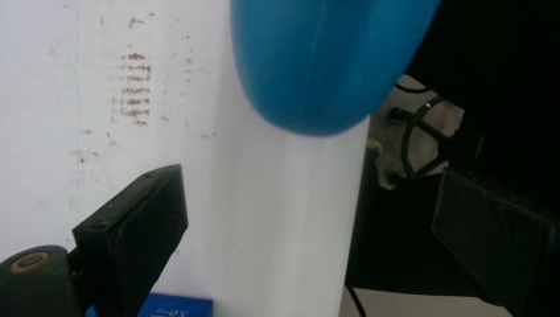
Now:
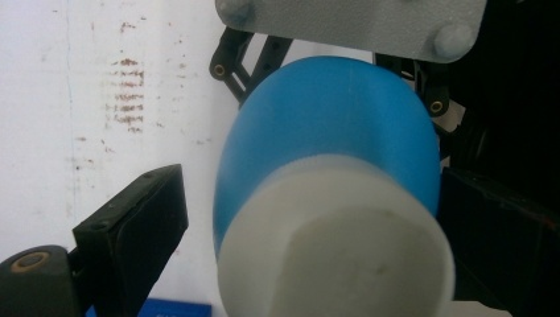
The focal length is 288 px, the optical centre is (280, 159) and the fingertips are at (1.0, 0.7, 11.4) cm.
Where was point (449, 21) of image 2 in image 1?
out of view
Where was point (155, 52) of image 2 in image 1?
[162, 47]
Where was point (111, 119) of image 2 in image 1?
[117, 112]
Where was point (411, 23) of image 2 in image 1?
out of view
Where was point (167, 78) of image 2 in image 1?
[173, 73]
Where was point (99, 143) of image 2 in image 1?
[105, 136]
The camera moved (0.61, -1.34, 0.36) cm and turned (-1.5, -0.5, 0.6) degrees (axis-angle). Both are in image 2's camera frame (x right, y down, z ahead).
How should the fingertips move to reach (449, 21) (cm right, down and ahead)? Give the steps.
Same point in image 1: out of view, so can't triangulate
Estimated depth: about 10.0 cm
Right of the camera = (x - centre x) * depth / focal length = (449 - 280) * 10.0 / 288 = 5.9 cm
Down from the camera = (y - centre y) * depth / focal length = (21 - 159) * 10.0 / 288 = -4.8 cm
From the fingertips = (right, down, depth) - fingertips = (5.9, -4.8, 10.0) - (1.0, 0.7, 11.4) = (4.9, -5.5, -1.4) cm
Between the fingers? no
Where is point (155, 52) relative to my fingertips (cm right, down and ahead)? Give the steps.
Same point in image 1: (162, 47)
Lens distortion: small
With the camera's turn undone = (162, 47) rotated by (1.5, 0.5, -0.6) degrees = (162, 40)
Parallax in y = 40 - 52 = -12 px
Pixels from centre = 40 - 159 = -119 px
Depth = (focal length * move down - pixels from centre * move ahead) / parallax = (288 * (-1.34) - (-119) * 0.36) / (-12) = (-385.92 - (-42.84)) / (-12) = -343.08 / (-12) = 28.6 cm
Right of the camera: about -12.6 cm
Down from the camera: about -10.8 cm
From the fingertips = (right, down, depth) - fingertips = (-12.6, -10.8, 28.6) - (1.0, 0.7, 11.4) = (-13.6, -11.5, 17.2) cm
Between the fingers? no
